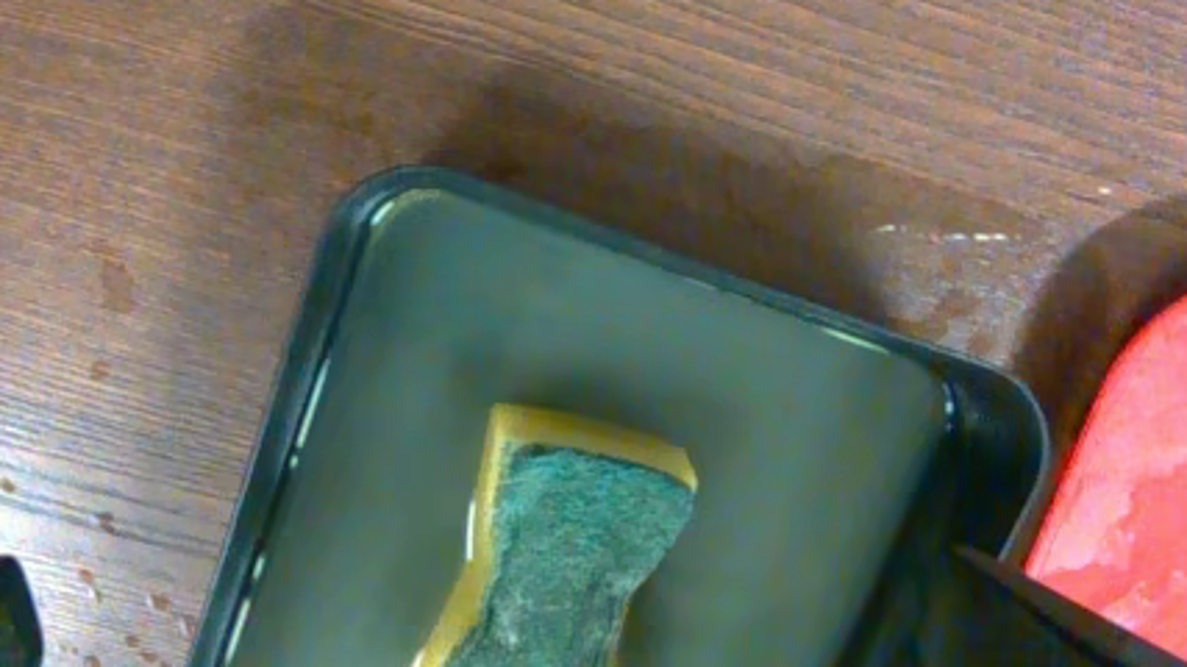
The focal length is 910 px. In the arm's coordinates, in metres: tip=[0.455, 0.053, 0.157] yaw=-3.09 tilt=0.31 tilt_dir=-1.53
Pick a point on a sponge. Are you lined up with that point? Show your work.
Sponge: at (585, 484)
Spot straight below the gripper: (481, 315)
Error right in the picture ≈ 0.027 m
Error up in the picture ≈ -0.037 m
Picture right, in the arm's axes = (cos(yaw), sin(yaw)) = (cos(-3.09), sin(-3.09)) = (-0.999, -0.052)
Picture up, in the arm's axes = (-sin(yaw), cos(yaw)) = (0.052, -0.999)
Move = error right × picture right + error up × picture up = 0.027 × (-0.999, -0.052) + (-0.037) × (0.052, -0.999) = (-0.029, 0.036) m
New position = tip + move = (0.455, 0.053) + (-0.029, 0.036) = (0.426, 0.089) m
Length of the move = √((-0.029)² + 0.036²) = 0.046 m
Lined up (within 0.02 m)? 0.046 ≥ 0.02, so no
